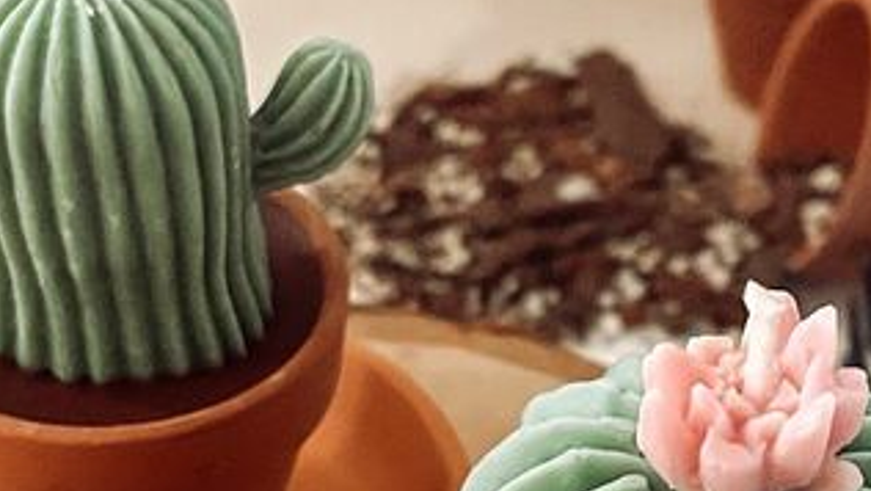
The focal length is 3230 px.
(1) Where along the depth axis is the green cactus candle near x=81, y=150, counting from the camera?
A) 0.41 meters
B) 0.60 meters
C) 0.28 meters
Solution: A
